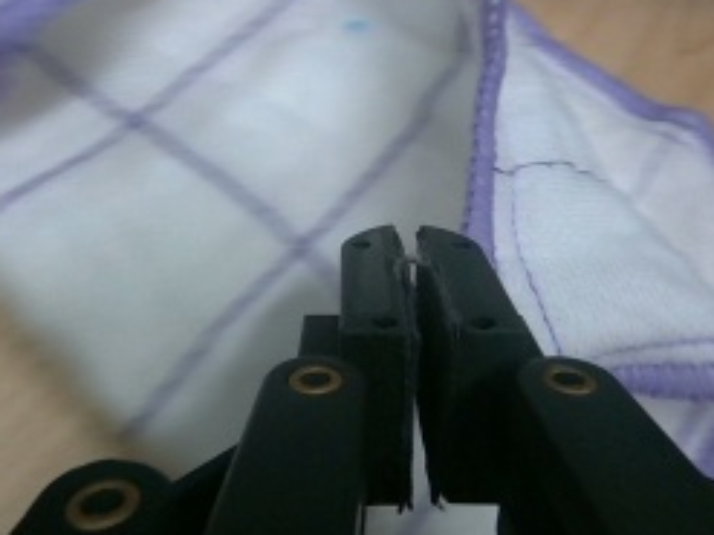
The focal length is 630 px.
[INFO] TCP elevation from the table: 17 mm
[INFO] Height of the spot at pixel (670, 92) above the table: 0 mm
